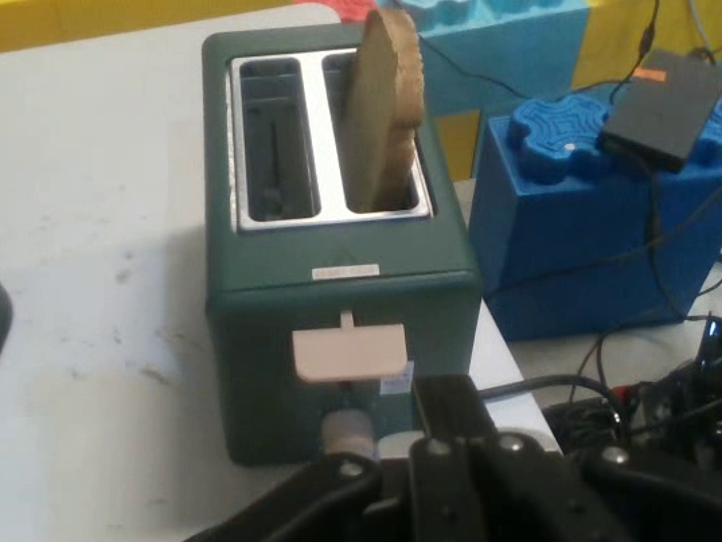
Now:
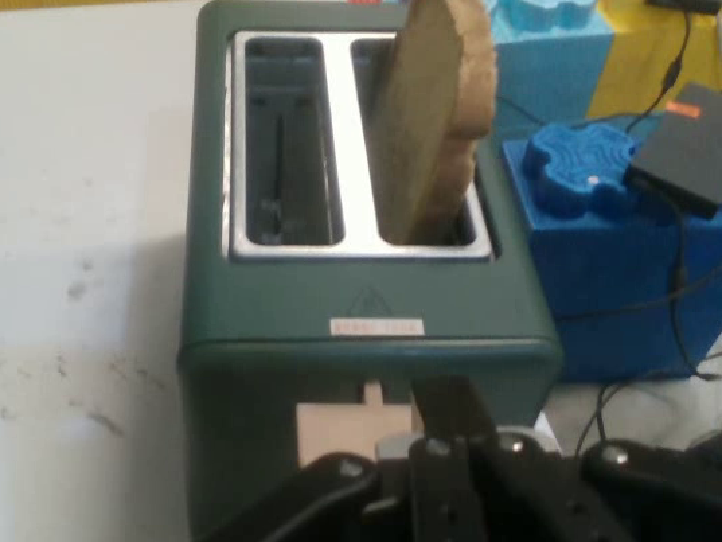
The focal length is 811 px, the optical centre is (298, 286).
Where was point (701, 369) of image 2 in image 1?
[688, 312]
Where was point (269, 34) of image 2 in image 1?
[258, 58]
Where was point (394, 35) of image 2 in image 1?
[355, 50]
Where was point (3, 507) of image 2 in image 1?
[82, 444]
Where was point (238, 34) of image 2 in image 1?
[234, 60]
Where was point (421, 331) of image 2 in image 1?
[377, 272]
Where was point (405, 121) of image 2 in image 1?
[365, 118]
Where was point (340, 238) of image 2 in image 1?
[318, 211]
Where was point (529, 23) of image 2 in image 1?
[508, 5]
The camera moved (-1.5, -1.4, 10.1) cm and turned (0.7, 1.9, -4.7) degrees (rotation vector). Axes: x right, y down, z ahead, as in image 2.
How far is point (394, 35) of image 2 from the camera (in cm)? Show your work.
Same point in image 1: (355, 50)
Lens distortion: small
With the camera's turn undone = (355, 50) rotated by (-0.7, -1.9, 4.7) degrees = (347, 66)
Shift in x = 347 - 394 = -47 px
Pixels from centre = 347 - 298 = 49 px
Depth = (focal length · move right - pixels from centre · move ahead) / shift = (811 · (-1.5) - 49 · 10.1) / (-47) = (-1216.5 - 494.9) / (-47) = -1711.4 / (-47) = 36.4 cm
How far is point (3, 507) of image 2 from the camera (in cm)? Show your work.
Same point in image 1: (82, 444)
Lens distortion: small
With the camera's turn undone = (82, 444) rotated by (-0.7, -1.9, 4.7) degrees = (40, 436)
Shift in y = 436 - 507 = -71 px
Pixels from centre = 436 - 286 = 150 px
Depth = (focal length · move down - pixels from centre · move ahead) / shift = (811 · (-1.4) - 150 · 10.1) / (-71) = (-1135.4 - 1515) / (-71) = -2650.4 / (-71) = 37.3 cm
